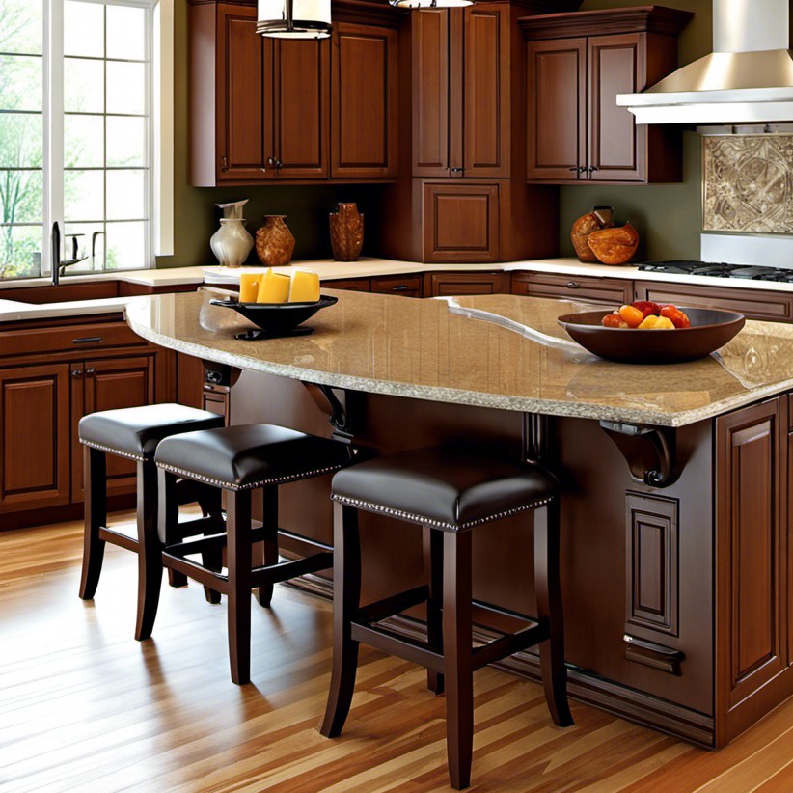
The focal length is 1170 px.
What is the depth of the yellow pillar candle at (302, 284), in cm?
360.4
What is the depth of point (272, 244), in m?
6.223
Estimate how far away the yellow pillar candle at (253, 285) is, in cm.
357.2
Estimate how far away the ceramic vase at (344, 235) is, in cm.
662.5
